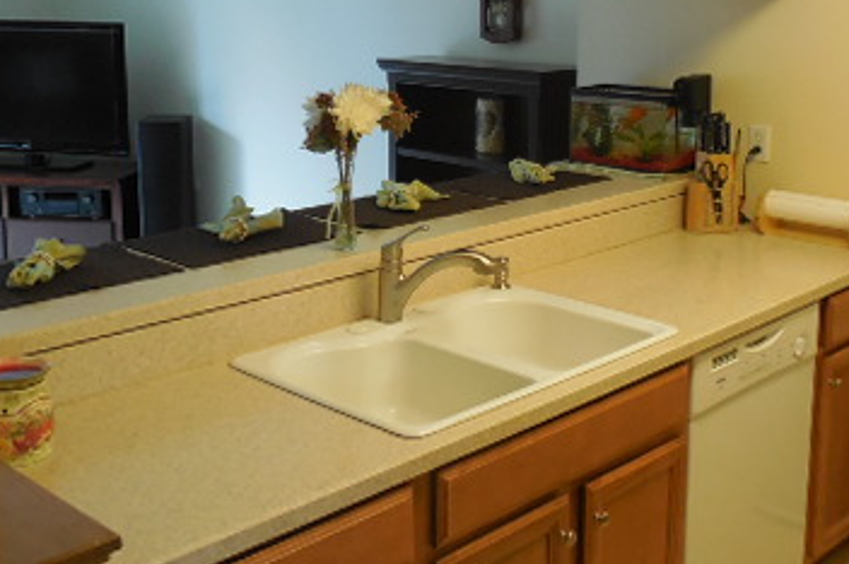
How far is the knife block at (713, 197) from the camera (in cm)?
358.6
